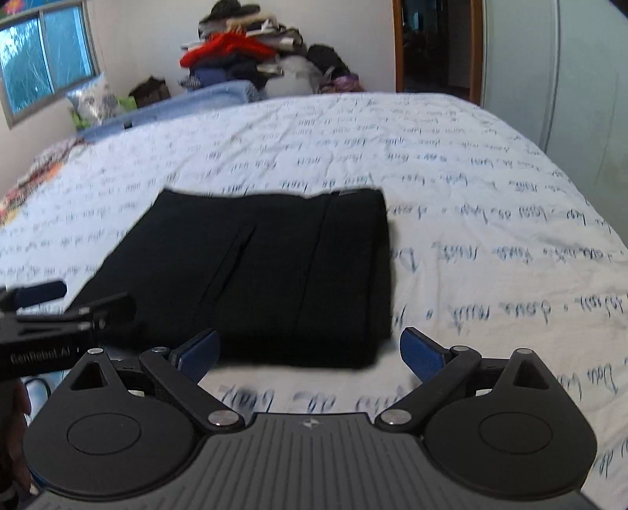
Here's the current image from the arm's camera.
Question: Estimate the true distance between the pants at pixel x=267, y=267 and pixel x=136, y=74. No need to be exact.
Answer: 335 cm

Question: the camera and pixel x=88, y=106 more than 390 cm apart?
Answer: no

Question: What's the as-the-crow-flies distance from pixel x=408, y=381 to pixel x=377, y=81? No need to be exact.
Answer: 261 cm

